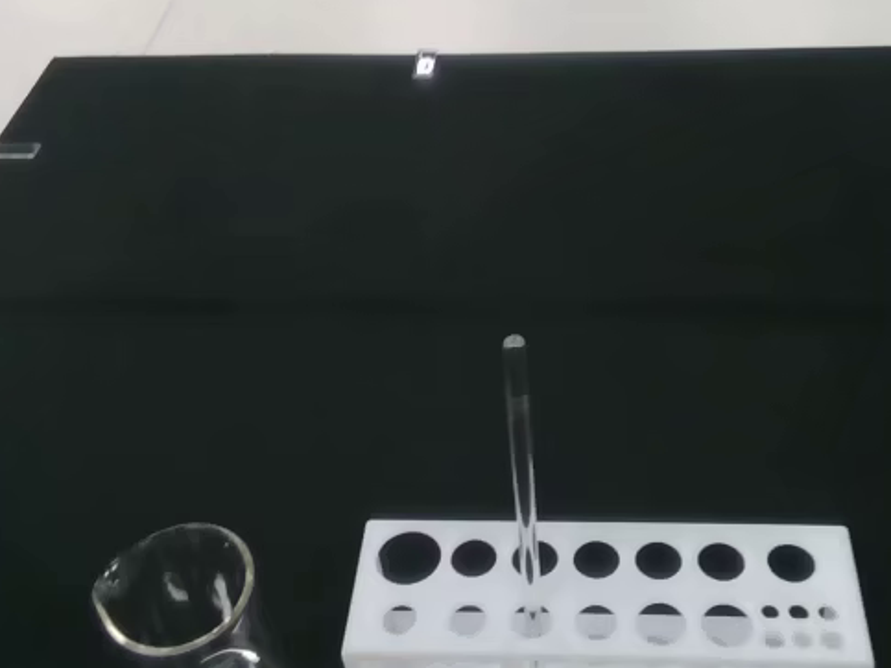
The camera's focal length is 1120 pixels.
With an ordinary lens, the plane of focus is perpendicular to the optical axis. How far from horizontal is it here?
46 degrees
